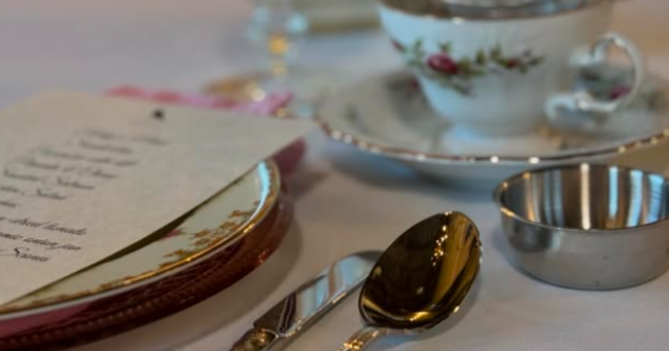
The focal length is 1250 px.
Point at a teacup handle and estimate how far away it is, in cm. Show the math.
Position in the image: (585, 96)
Endpoints: (551, 118), (637, 49)
Size in the image = √((637 - 551)² + (118 - 49)²) = 110 px
True size ≈ 4.4 cm
Distance = focal length × true size / size in the image = 1250 × 4.4 / 110 = 50.0 cm
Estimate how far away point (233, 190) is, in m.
0.44
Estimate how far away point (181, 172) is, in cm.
46.0
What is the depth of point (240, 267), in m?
0.41
